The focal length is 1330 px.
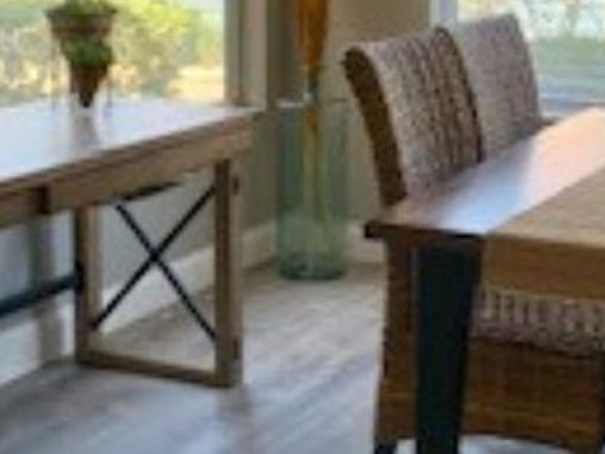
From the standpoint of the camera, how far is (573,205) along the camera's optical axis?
2.47 meters

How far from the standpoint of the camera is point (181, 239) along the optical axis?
14.5 ft

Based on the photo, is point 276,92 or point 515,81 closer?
point 515,81

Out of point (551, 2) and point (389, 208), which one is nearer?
point (389, 208)

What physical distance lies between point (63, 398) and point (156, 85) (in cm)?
115

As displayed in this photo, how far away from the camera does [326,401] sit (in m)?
3.54

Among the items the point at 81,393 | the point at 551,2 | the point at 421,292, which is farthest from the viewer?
the point at 551,2

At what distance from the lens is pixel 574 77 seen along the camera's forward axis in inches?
177

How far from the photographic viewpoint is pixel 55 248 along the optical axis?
3.85m

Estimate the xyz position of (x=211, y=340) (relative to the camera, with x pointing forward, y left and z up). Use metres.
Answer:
(3.90, 0.26, -0.33)

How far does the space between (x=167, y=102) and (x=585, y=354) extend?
164cm

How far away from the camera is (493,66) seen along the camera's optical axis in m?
3.25

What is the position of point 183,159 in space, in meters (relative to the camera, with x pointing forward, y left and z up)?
(3.30, 0.29, 0.17)

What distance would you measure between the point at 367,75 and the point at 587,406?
30.4 inches

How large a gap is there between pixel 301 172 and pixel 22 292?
1.36 m

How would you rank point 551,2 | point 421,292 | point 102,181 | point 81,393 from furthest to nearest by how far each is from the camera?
point 551,2, point 81,393, point 102,181, point 421,292

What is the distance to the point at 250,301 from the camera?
14.6 ft

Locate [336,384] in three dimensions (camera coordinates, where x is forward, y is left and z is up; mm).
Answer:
(3671, -94, -432)

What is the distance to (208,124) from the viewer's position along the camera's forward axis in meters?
3.37

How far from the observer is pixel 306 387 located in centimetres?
365

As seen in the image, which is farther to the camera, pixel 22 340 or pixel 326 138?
pixel 326 138

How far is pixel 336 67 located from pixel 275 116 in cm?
29

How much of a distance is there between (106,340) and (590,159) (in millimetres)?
1717
